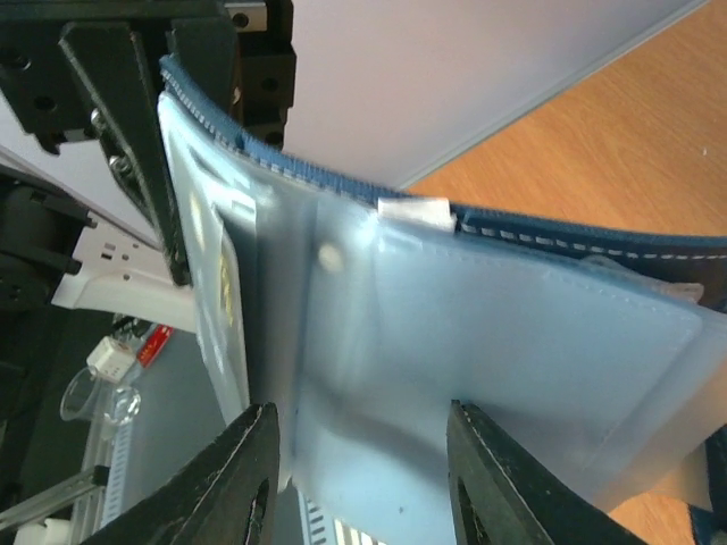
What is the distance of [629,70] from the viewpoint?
57.0cm

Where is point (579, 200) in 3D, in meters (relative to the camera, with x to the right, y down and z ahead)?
(0.256, -0.080, 0.518)

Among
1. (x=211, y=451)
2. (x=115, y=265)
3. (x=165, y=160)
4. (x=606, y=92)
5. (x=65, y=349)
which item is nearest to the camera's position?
(x=211, y=451)

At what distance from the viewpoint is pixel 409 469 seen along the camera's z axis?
115mm

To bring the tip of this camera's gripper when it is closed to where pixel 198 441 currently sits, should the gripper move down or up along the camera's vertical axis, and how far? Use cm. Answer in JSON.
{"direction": "down", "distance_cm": 22.1}

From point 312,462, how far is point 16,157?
68.7 cm

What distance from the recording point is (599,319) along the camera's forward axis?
0.079m

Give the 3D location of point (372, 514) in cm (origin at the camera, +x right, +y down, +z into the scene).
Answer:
(0.3, 7.2, 13.0)

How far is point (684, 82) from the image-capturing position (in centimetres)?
52.0

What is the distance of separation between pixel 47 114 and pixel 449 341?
0.165 meters

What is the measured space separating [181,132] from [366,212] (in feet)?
0.169

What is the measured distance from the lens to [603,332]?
0.262 feet

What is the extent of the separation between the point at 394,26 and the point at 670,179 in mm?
377

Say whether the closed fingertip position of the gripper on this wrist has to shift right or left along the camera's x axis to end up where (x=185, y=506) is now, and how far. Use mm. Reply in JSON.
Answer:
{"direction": "left", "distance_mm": 22}

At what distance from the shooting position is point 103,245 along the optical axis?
36.9 cm

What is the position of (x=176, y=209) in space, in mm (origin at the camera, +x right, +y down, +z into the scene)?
(-53, -17, 129)

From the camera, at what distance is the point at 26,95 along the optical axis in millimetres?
151

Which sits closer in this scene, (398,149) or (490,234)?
(490,234)

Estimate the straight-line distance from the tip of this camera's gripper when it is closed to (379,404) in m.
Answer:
0.007

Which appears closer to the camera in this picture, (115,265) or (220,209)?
(220,209)

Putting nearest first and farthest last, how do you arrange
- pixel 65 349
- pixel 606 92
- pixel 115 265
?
pixel 115 265
pixel 606 92
pixel 65 349

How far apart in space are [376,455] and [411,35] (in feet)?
1.961

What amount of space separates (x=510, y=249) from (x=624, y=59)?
664 mm

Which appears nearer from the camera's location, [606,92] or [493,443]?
[493,443]

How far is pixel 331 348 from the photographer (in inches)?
3.74

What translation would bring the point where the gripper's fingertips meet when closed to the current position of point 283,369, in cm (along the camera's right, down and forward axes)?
(-1.9, -1.0, 0.9)

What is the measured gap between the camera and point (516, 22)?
0.602 meters
